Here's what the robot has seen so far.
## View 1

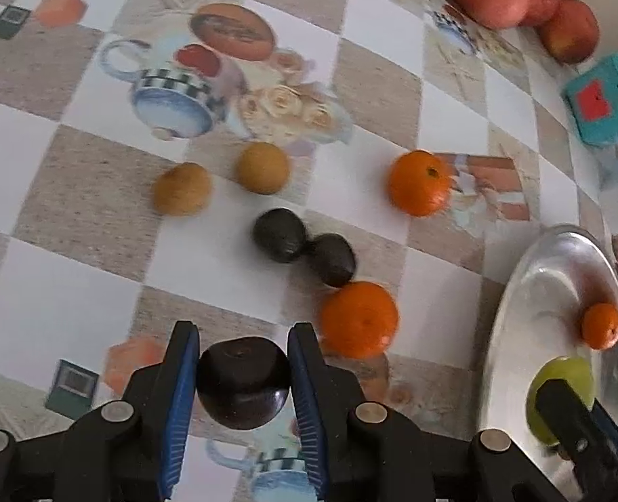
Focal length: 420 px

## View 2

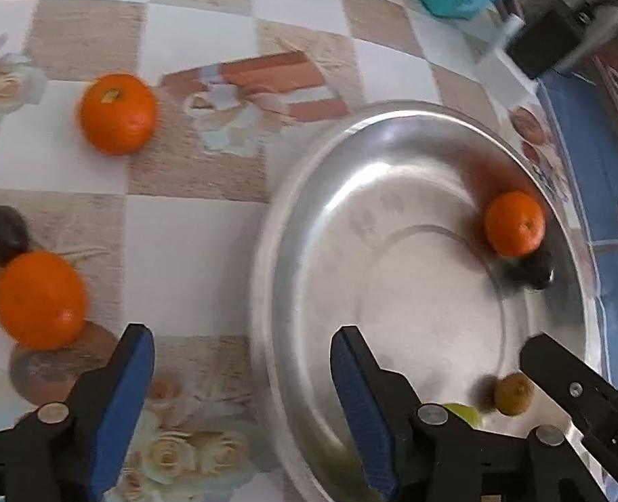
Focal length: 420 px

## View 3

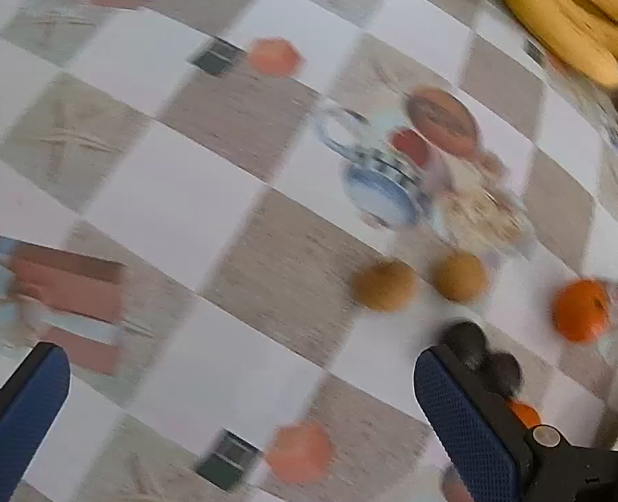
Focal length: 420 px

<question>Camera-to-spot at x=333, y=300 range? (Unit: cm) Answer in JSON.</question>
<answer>{"answer_cm": 19.1}</answer>
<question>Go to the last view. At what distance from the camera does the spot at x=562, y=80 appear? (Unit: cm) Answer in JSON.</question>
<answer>{"answer_cm": 26.9}</answer>
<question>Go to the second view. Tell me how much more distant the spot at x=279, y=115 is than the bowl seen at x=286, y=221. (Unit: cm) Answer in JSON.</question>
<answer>{"answer_cm": 4.9}</answer>
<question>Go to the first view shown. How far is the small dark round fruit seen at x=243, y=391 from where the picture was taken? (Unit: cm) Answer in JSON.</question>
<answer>{"answer_cm": 9.8}</answer>
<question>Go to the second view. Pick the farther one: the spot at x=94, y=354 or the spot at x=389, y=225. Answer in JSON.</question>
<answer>{"answer": "spot at x=389, y=225"}</answer>
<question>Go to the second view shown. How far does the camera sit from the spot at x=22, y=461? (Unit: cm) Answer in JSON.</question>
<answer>{"answer_cm": 5.4}</answer>
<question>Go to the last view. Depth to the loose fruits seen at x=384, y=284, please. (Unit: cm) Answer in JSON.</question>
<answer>{"answer_cm": 18.0}</answer>
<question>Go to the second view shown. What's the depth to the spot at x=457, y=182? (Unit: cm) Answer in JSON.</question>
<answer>{"answer_cm": 24.9}</answer>
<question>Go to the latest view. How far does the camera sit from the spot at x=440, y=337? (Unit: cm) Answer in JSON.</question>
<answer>{"answer_cm": 19.9}</answer>
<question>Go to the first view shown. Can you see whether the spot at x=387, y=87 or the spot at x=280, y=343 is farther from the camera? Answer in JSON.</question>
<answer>{"answer": "spot at x=387, y=87"}</answer>
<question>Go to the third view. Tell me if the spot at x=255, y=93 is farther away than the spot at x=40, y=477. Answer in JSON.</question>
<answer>{"answer": true}</answer>
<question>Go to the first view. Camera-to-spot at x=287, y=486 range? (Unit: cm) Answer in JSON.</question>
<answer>{"answer_cm": 18.6}</answer>
